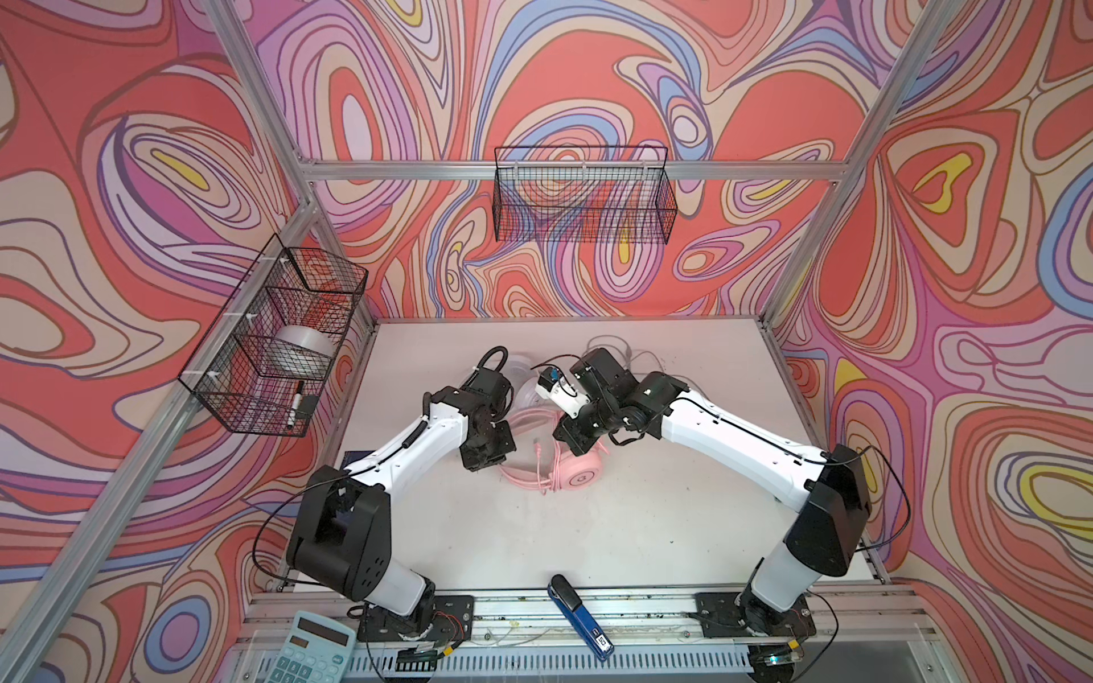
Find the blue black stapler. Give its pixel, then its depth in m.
(561, 590), 0.729 m
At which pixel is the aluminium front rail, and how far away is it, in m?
(502, 629), 0.736 m
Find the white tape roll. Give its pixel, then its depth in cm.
(304, 351), 70.6 cm
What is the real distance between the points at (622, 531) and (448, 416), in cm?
47.4
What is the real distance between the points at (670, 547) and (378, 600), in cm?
55.1
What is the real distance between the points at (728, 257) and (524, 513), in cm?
85.4
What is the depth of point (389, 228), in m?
1.05
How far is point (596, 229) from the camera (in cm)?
107.9
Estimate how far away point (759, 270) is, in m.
1.18
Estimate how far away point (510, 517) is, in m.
0.86
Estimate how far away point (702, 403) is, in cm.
54.1
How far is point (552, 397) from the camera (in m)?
0.71
